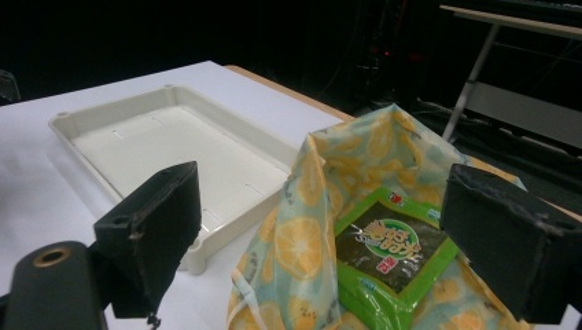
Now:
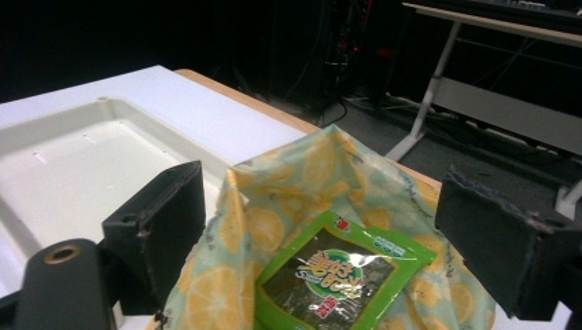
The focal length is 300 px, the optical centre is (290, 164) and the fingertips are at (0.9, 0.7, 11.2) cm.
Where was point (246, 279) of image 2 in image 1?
[329, 223]
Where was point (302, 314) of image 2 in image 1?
[365, 269]
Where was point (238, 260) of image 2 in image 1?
[319, 209]
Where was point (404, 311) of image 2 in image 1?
[457, 275]
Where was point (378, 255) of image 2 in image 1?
[432, 224]
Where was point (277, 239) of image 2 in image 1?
[338, 208]
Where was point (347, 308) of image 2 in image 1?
[406, 266]
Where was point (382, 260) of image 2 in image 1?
[436, 229]
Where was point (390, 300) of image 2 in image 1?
[446, 261]
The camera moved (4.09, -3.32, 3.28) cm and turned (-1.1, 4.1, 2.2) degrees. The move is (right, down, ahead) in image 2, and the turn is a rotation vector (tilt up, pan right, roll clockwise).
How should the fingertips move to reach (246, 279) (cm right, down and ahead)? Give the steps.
In image 1: (329, 223)
Lens distortion: small
Corrected for the turn = (329, 223) rotated by (1.1, -4.1, -2.2) degrees = (309, 216)
Shift in x = 309 - 246 = 63 px
Pixels from centre = 309 - 290 = 19 px
Depth = (focal length * move right - pixels from centre * move ahead) / shift = (300 * 4.09 - 19 * 3.28) / 63 = (1227 - 62.32) / 63 = 1164.68 / 63 = 18.5 cm
Right of the camera = (x - centre x) * depth / focal length = (246 - 290) * 18.5 / 300 = -2.7 cm
Down from the camera = (y - centre y) * depth / focal length = (279 - 164) * 18.5 / 300 = 7.1 cm
From the fingertips = (right, down, depth) - fingertips = (-2.7, 7.1, 18.5) - (0.9, 0.7, 11.2) = (-3.6, 6.4, 7.3) cm
If I closed now, would that point be between the fingertips? no
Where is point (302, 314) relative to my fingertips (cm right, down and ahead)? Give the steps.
In image 1: (365, 269)
Lens distortion: small
Corrected for the turn = (365, 269) rotated by (1.1, -4.1, -2.2) degrees = (346, 259)
Shift in y = 259 - 314 = -55 px
Pixels from centre = 259 - 164 = 95 px
Depth = (focal length * move down - pixels from centre * move ahead) / shift = (300 * (-3.32) - 95 * 3.28) / (-55) = (-996 - 311.6) / (-55) = -1307.6 / (-55) = 23.8 cm
Right of the camera = (x - centre x) * depth / focal length = (302 - 290) * 23.8 / 300 = 1.0 cm
Down from the camera = (y - centre y) * depth / focal length = (314 - 164) * 23.8 / 300 = 11.9 cm
From the fingertips = (right, down, depth) - fingertips = (1.0, 11.9, 23.8) - (0.9, 0.7, 11.2) = (0.1, 11.2, 12.6) cm
If I closed now, would that point be between the fingertips? no
